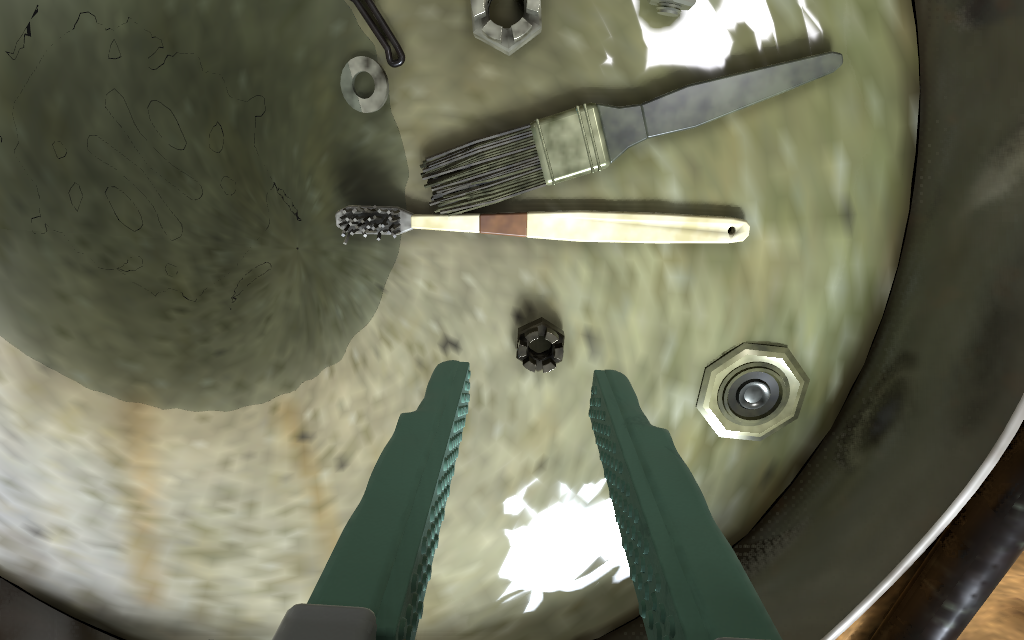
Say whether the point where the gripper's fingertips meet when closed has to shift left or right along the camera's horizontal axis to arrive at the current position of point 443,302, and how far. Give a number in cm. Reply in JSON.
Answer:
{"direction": "left", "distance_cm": 3.9}

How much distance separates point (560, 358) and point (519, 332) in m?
0.023

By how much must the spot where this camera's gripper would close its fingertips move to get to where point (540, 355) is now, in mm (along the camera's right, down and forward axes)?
(8, -6, 72)

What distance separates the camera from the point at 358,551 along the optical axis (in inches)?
3.21

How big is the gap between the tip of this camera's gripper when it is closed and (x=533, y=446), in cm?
10.2

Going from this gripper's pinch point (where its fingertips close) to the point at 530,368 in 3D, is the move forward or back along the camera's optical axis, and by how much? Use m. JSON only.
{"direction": "forward", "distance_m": 0.062}

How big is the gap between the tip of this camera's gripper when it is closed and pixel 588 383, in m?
0.087

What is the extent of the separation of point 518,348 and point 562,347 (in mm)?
20

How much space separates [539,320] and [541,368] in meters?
0.023

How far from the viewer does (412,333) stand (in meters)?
0.241

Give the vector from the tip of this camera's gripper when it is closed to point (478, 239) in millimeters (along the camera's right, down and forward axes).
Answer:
(-22, -60, 60)

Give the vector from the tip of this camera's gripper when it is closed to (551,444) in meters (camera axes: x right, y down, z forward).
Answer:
(0.015, 0.042, 0.092)

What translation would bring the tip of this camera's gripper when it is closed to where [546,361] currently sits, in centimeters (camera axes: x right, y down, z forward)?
(1.0, -0.4, 6.4)

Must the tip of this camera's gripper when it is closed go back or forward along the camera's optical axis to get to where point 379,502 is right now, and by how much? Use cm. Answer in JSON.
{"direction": "back", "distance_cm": 7.3}

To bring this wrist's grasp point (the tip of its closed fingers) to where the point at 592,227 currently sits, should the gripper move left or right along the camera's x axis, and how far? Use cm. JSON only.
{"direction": "right", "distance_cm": 3.0}

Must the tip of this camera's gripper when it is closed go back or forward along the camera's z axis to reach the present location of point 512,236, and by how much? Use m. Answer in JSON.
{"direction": "forward", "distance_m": 0.059}

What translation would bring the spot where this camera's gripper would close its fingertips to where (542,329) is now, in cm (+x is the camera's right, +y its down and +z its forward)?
(0.8, -1.9, 6.2)

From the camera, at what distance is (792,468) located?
0.260m

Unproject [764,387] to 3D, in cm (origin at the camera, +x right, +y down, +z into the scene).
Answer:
(12.4, 3.3, 24.2)

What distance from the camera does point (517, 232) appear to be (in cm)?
21.9
